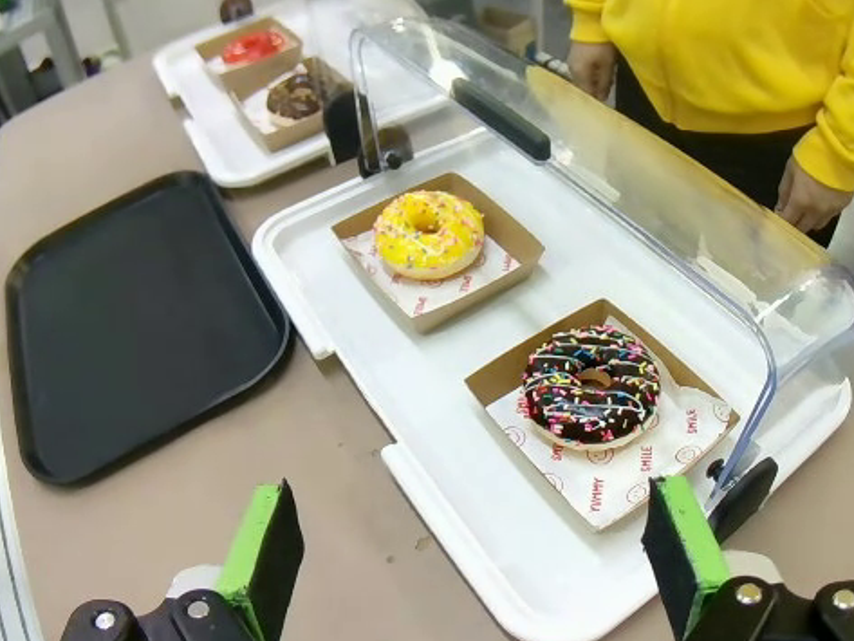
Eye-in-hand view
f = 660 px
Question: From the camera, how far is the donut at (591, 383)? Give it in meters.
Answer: 0.452 meters

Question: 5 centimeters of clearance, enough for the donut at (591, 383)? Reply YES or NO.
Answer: NO

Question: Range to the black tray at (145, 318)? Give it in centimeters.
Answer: 55.6 centimeters

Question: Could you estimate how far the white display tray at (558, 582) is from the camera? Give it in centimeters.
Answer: 37.2 centimeters

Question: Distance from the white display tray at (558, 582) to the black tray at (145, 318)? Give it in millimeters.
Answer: 439 millimeters

